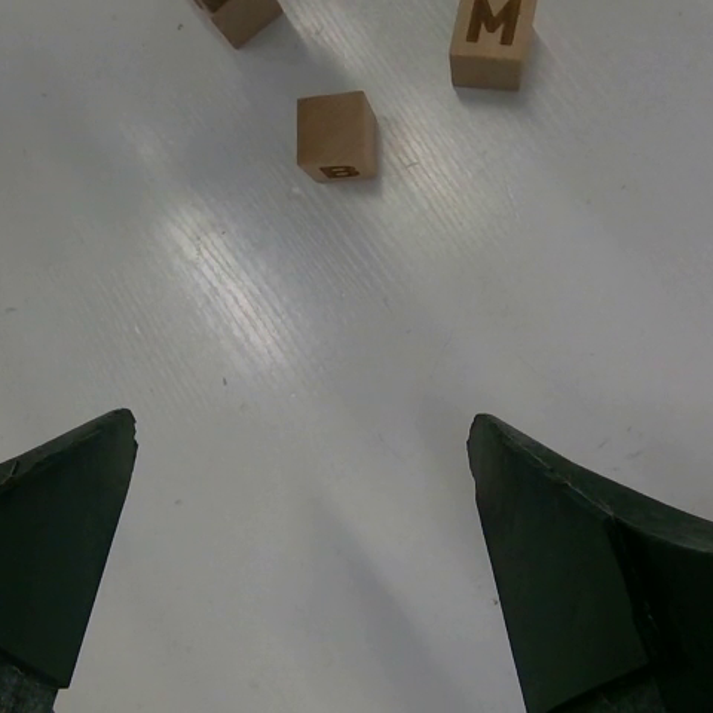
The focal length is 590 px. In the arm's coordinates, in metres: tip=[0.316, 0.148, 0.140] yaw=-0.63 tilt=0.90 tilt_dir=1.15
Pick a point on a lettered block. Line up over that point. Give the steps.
Lettered block: at (492, 40)
Spot straight below the gripper: (384, 393)
Error right in the image ~ 0.048 m
Error up in the image ~ 0.143 m
Image right, in the arm's axes = (cos(yaw), sin(yaw)) = (cos(-0.63), sin(-0.63)) = (0.808, -0.589)
Image up, in the arm's axes = (-sin(yaw), cos(yaw)) = (0.589, 0.808)
Move = error right * image right + error up * image up = 0.048 * (0.808, -0.589) + 0.143 * (0.589, 0.808) = (0.123, 0.087) m
New position = tip + move = (0.316, 0.148) + (0.123, 0.087) = (0.439, 0.235) m
Length of the move = sqrt(0.123**2 + 0.087**2) = 0.151 m
Lined up before moving (within 0.02 m)? 0.151 >= 0.02, so no
